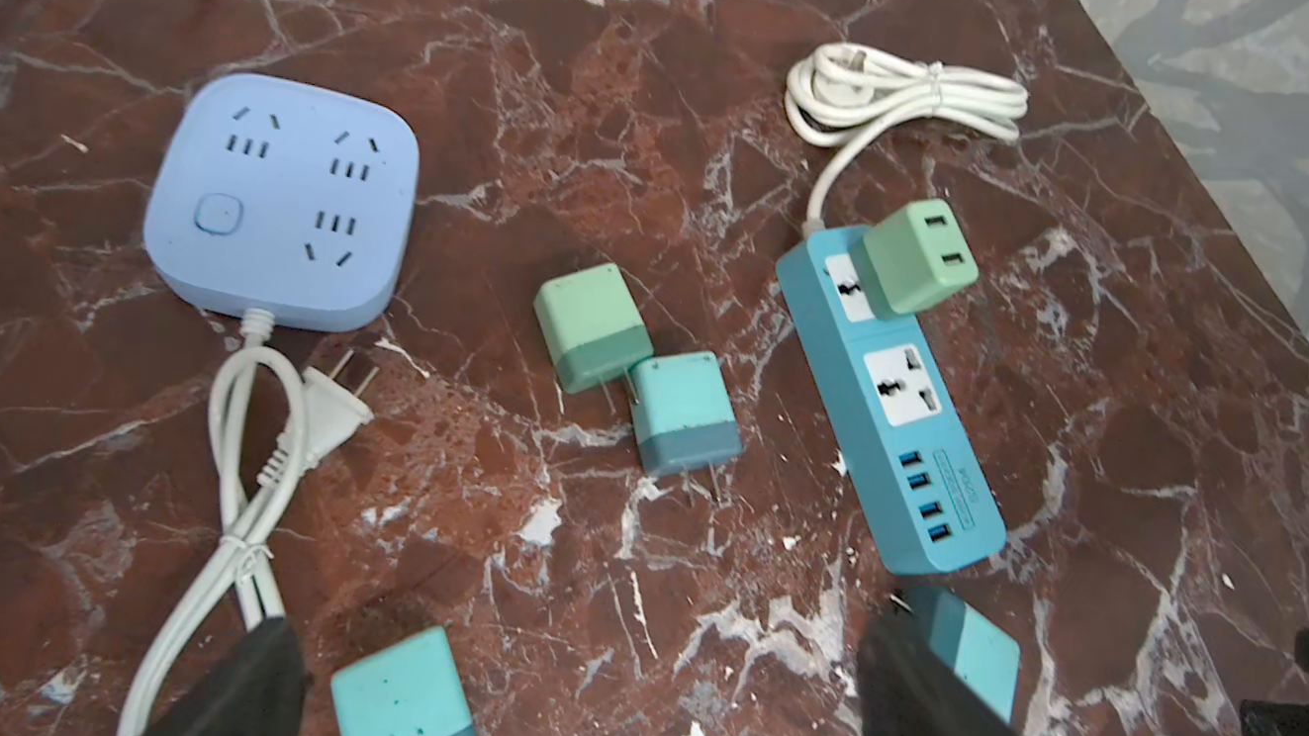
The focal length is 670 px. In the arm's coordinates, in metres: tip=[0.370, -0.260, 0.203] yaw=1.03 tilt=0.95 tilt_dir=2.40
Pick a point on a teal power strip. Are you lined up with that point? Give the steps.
Teal power strip: at (936, 524)
Spot straight below the gripper: (449, 641)
Offset right in the image ≈ 0.216 m
Offset up in the image ≈ 0.041 m
Image right, in the arm's axes = (cos(yaw), sin(yaw)) = (cos(1.03), sin(1.03)) = (0.515, 0.857)
Image up, in the arm's axes = (-sin(yaw), cos(yaw)) = (-0.857, 0.515)
Move = offset right × image right + offset up × image up = 0.216 × (0.515, 0.857) + 0.041 × (-0.857, 0.515) = (0.076, 0.206) m
Goal = tip + move = (0.370, -0.260) + (0.076, 0.206) = (0.446, -0.054) m
Length of the move = √(0.076² + 0.206²) = 0.220 m
Lined up (within 0.02 m)? 0.220 ≥ 0.02, so no
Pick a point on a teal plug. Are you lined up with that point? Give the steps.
Teal plug: at (916, 265)
Spot straight below the gripper: (449, 641)
Offset right in the image ≈ 0.198 m
Offset up in the image ≈ 0.143 m
Image right, in the arm's axes = (cos(yaw), sin(yaw)) = (cos(1.03), sin(1.03)) = (0.515, 0.857)
Image up, in the arm's axes = (-sin(yaw), cos(yaw)) = (-0.857, 0.515)
Move = offset right × image right + offset up × image up = 0.198 × (0.515, 0.857) + 0.143 × (-0.857, 0.515) = (-0.021, 0.243) m
Goal = tip + move = (0.370, -0.260) + (-0.021, 0.243) = (0.349, -0.017) m
Length of the move = √((-0.021)² + 0.243²) = 0.244 m
Lined up (within 0.02 m)? 0.244 ≥ 0.02, so no
